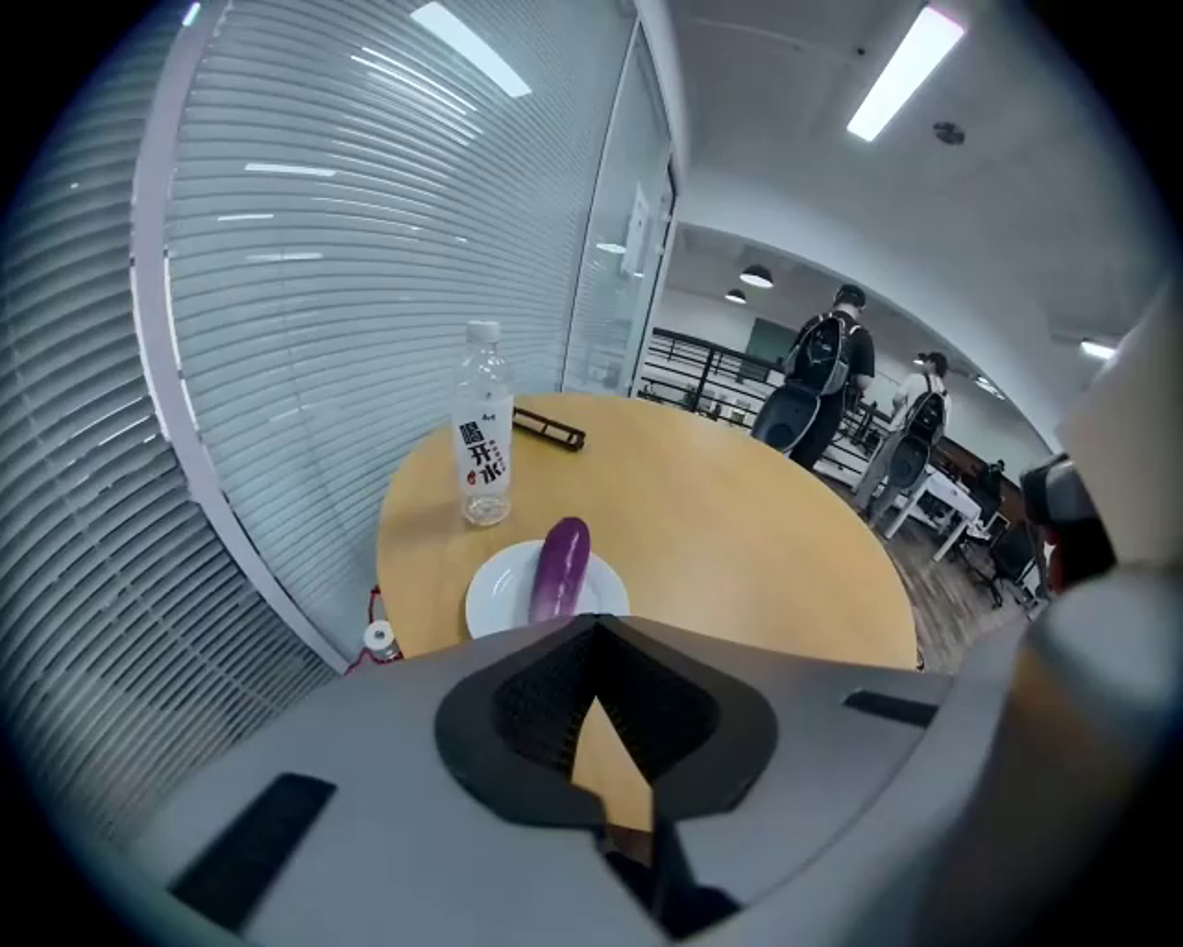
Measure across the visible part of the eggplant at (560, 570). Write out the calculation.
Actual span ≈ 4.5 cm
Edges: (536, 566), (583, 575)
Span in pixels = √((583 - 536)² + (575 - 566)²) = 48 px
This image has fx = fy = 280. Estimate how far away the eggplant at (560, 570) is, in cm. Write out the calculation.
Depth = focal length × actual span / span in pixels = 280 × 4.5 / 48 = 26.2 cm
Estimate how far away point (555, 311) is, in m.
0.903
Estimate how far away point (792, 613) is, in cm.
28.3
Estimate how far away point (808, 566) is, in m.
0.359
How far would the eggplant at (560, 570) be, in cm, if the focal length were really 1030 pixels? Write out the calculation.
Depth = focal length × actual span / span in pixels = 1030 × 4.5 / 48 = 96.6 cm
